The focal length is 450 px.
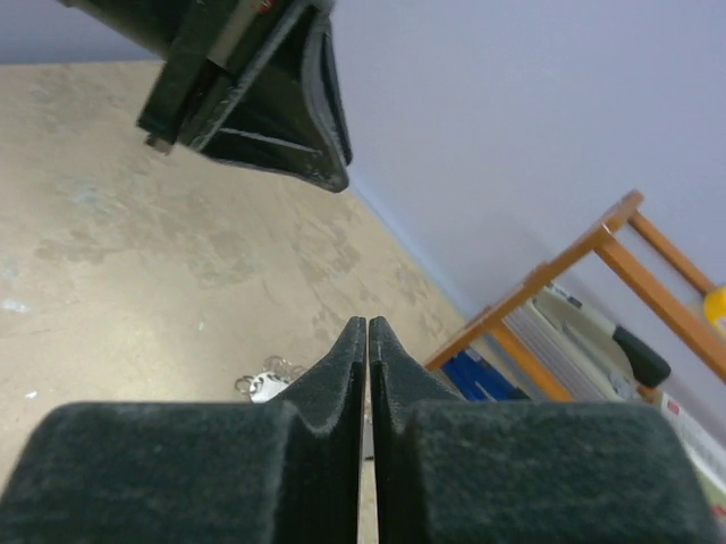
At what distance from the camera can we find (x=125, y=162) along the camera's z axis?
0.542 meters

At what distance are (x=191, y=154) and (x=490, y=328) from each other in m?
0.450

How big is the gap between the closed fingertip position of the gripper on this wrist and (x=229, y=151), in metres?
0.112

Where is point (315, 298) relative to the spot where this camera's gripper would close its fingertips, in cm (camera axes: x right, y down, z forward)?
(-6.7, 1.0, 40.8)

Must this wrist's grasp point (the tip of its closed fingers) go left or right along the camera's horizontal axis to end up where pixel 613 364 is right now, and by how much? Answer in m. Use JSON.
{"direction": "right", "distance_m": 0.248}

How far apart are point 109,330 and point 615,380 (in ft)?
1.674

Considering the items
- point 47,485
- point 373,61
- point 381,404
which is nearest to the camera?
point 47,485

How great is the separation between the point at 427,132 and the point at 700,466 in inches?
19.50

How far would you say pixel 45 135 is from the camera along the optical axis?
1.680ft

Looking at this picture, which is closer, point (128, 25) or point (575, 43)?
point (128, 25)

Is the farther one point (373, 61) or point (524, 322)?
point (373, 61)

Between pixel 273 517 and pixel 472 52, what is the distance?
0.616 meters

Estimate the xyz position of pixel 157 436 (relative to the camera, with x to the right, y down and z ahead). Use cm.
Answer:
(-1.6, 1.2, 3.3)

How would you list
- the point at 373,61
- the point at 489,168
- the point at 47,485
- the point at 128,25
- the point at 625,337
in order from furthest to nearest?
the point at 373,61 > the point at 489,168 > the point at 625,337 > the point at 128,25 > the point at 47,485

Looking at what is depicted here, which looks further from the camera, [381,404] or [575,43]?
[575,43]

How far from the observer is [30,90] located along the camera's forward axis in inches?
21.22

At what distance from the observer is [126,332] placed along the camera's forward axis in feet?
1.409

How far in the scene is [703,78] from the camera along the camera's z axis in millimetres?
425

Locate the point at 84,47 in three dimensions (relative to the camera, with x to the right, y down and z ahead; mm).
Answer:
(-409, -330, 629)

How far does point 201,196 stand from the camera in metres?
0.566

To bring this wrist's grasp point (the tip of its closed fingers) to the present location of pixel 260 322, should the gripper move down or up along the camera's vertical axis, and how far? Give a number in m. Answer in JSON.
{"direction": "down", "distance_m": 0.034}

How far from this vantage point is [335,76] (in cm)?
20.9

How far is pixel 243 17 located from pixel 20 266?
41.4 centimetres

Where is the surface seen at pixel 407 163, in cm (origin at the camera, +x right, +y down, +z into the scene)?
(5.6, -17.1, 66.8)

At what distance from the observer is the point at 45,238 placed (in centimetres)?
44.5

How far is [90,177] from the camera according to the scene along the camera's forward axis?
1.665 ft

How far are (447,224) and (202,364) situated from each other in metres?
0.392
